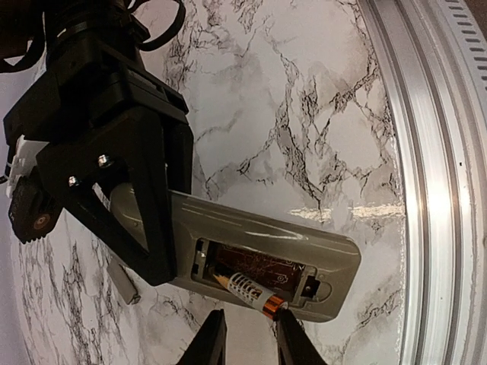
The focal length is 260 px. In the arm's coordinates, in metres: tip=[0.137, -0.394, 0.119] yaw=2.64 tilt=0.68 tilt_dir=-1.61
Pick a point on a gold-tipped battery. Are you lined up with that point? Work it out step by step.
Gold-tipped battery: pixel (262, 299)
Going straight down, the gripper lands at: (258, 314)
Error right in the image: about 0.001 m
Error up in the image: about 0.008 m
Image right, in the arm's axes = (cos(yaw), sin(yaw)) = (cos(2.64), sin(2.64)) = (-0.877, 0.481)
Image up, in the arm's axes = (-sin(yaw), cos(yaw)) = (-0.481, -0.877)
Move = error right * image right + error up * image up = 0.001 * (-0.877, 0.481) + 0.008 * (-0.481, -0.877) = (-0.005, -0.007) m
Goal = tip + move = (0.137, -0.394) + (-0.005, -0.007) = (0.132, -0.401) m
Length of the move = sqrt((-0.005)^2 + (-0.007)^2) = 0.009 m
Lined up (within 0.02 m)? 0.009 < 0.02, so yes
